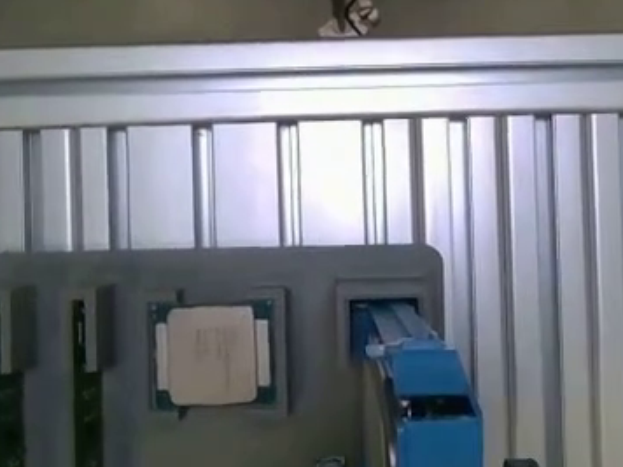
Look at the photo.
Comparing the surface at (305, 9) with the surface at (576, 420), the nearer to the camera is the surface at (576, 420).
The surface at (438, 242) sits 314 millimetres from the camera.
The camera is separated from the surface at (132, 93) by 323 millimetres.
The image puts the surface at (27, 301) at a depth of 307 millimetres.
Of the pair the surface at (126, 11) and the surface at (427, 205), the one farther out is the surface at (126, 11).
